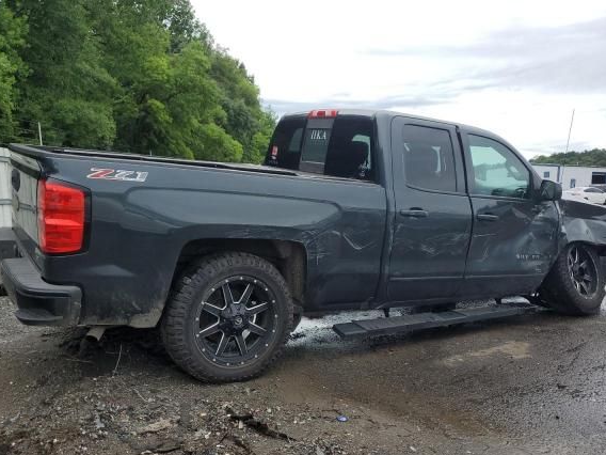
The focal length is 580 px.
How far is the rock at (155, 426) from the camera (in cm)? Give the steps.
Endpoints: (138, 432), (178, 419)
Physical size: about 24.1 cm
Size in pixels = sqrt((178 - 138)^2 + (432 - 419)^2) = 42 px
Depth = focal length * physical size / size in pixels = 580 * 24.1 / 42 = 332.8 cm
